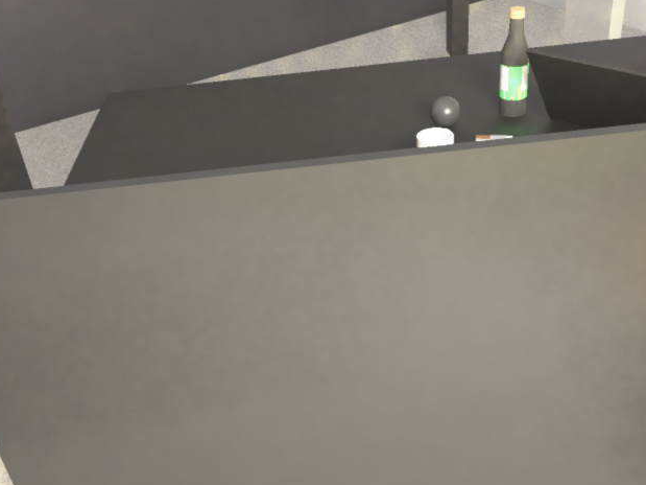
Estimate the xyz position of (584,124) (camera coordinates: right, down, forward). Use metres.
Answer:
(0.548, -0.246, 1.572)

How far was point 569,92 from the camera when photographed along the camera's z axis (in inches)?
59.30

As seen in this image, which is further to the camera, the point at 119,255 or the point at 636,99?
the point at 636,99

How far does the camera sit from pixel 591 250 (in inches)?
40.75

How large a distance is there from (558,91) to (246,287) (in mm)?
849

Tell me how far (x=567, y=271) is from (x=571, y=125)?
2.138 feet

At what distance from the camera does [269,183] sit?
94.7 cm

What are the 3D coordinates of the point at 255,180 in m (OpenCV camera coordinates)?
(-0.085, -0.078, 0.943)

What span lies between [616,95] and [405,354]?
0.690 m

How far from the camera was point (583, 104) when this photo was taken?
4.952ft

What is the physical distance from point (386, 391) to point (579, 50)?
48.81 inches

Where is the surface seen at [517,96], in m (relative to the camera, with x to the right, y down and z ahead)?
(0.425, -0.318, 1.642)

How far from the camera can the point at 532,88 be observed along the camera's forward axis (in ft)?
5.881

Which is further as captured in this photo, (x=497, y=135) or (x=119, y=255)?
(x=497, y=135)

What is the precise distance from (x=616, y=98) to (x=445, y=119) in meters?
0.350

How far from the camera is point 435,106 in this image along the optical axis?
5.319 ft

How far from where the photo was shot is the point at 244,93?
6.321 feet

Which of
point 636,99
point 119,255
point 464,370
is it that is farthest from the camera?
point 636,99

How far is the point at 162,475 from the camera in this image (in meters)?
1.224

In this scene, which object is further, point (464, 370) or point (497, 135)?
point (497, 135)

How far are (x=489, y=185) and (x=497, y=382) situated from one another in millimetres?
349

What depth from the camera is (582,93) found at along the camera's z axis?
148.1cm

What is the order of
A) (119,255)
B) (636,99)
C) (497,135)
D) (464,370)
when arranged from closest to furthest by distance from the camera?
(119,255) < (464,370) < (636,99) < (497,135)
